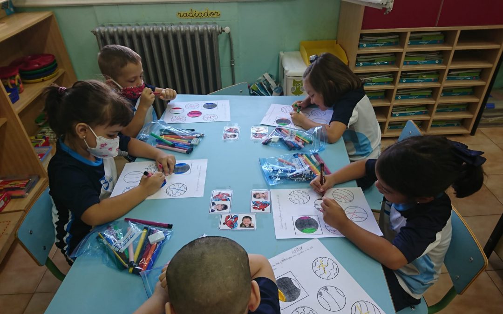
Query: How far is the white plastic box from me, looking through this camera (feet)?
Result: 7.3
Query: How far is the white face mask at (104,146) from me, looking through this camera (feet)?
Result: 4.0
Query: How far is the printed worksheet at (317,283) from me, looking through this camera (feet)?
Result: 3.0
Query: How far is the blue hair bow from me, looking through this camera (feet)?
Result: 3.2
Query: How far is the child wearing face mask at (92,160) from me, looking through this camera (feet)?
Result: 4.1
